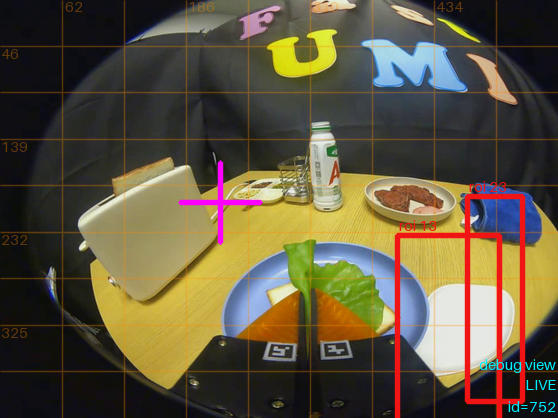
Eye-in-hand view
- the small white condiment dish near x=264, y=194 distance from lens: 507 millimetres
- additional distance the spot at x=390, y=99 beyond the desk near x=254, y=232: 100 millimetres
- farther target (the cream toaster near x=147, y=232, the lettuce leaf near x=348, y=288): the cream toaster
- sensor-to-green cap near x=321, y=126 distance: 322 millimetres
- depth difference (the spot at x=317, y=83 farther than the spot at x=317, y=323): 489 millimetres
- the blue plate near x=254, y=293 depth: 206 millimetres
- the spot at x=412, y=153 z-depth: 520 millimetres
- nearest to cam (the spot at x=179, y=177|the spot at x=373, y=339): the spot at x=373, y=339
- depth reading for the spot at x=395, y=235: 275 millimetres
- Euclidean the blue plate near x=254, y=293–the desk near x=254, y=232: 176 millimetres
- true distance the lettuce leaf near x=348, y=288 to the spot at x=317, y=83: 781 millimetres
